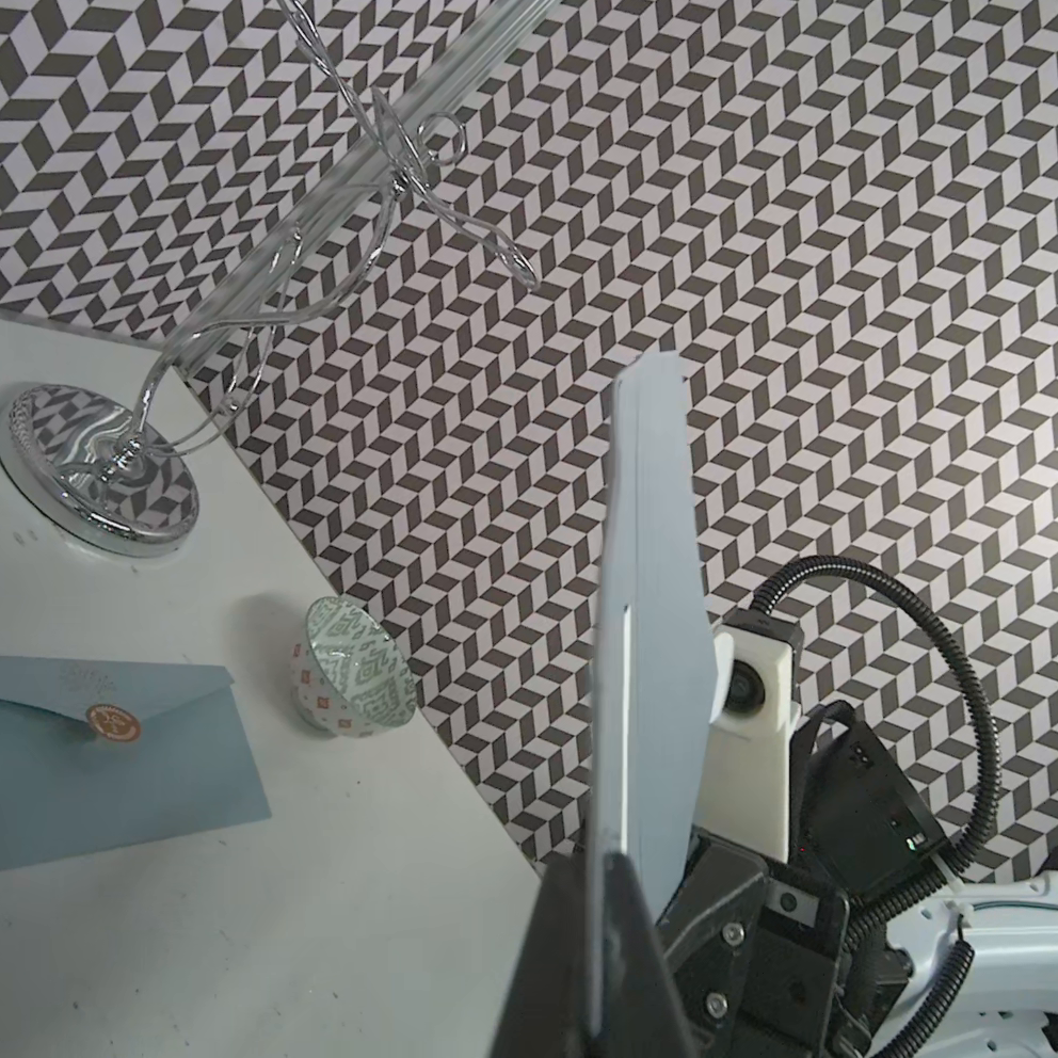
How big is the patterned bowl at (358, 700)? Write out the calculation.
Physical size ≈ 11.7 cm
Edge pixels: (329, 597), (368, 734)
Size in pixels = √((368 − 329)² + (734 − 597)²) = 142 px
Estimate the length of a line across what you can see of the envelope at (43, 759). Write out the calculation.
Physical size ≈ 10.7 cm
Edge pixels: (24, 657), (62, 857)
Size in pixels = √((62 − 24)² + (857 − 657)²) = 204 px
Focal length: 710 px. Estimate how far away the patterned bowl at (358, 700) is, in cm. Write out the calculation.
Distance = focal length × physical size / size in pixels = 710 × 11.7 / 142 = 58.5 cm
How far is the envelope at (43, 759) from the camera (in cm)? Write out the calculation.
Distance = focal length × physical size / size in pixels = 710 × 10.7 / 204 = 37.2 cm
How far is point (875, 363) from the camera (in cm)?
70.8
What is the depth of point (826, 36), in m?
0.709
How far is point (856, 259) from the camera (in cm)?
70.9
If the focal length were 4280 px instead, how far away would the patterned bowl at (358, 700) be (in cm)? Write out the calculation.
Distance = focal length × physical size / size in pixels = 4280 × 11.7 / 142 = 352.6 cm
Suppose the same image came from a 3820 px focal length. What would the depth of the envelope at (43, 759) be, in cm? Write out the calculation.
Distance = focal length × physical size / size in pixels = 3820 × 10.7 / 204 = 200.4 cm
